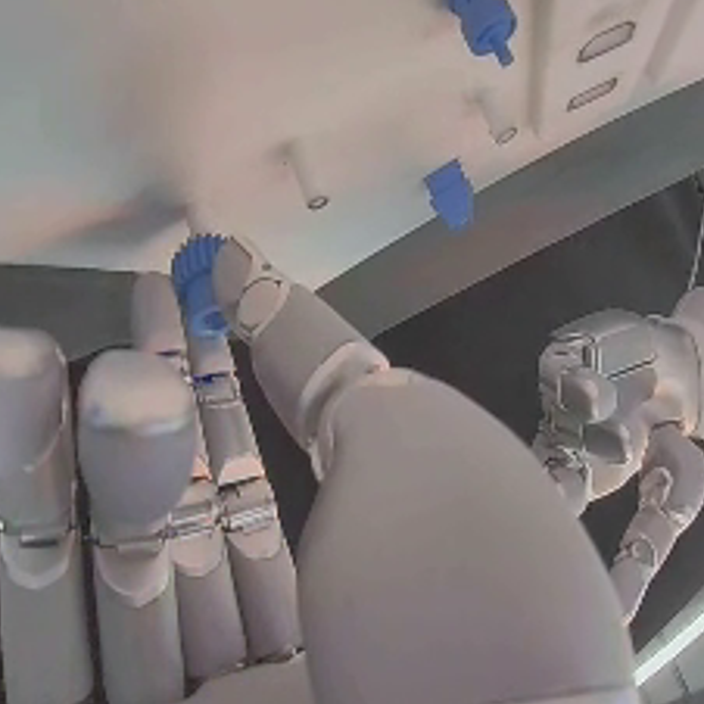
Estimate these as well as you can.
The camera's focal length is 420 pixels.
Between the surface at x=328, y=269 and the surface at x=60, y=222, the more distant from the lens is the surface at x=328, y=269.
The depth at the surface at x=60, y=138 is 81 millimeters.
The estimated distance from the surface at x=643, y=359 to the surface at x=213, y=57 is 229 millimeters.
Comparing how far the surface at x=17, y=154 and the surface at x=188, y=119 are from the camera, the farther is the surface at x=188, y=119.
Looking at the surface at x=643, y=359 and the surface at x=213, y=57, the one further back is the surface at x=643, y=359.
